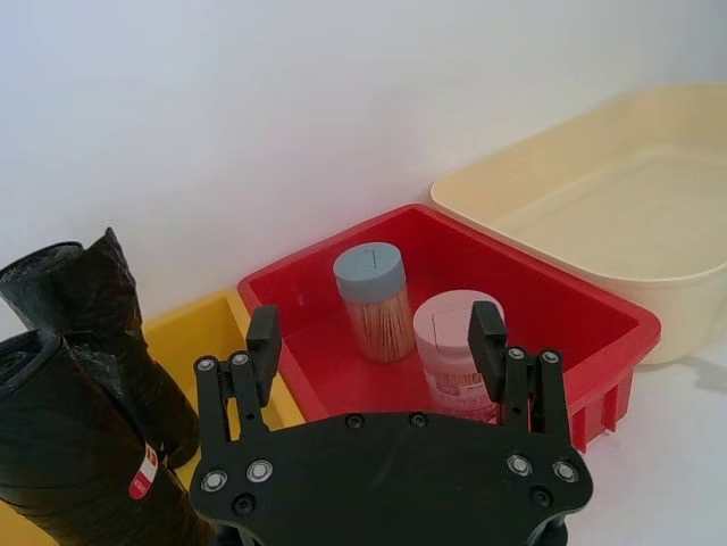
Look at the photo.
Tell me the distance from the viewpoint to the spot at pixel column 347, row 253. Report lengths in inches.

13.2 inches

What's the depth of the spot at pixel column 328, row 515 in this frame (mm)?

90 millimetres

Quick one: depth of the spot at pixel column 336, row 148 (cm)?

38.1 centimetres

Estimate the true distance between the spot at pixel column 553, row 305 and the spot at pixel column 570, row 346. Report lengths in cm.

2.8 centimetres

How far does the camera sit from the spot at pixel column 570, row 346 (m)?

0.280 metres

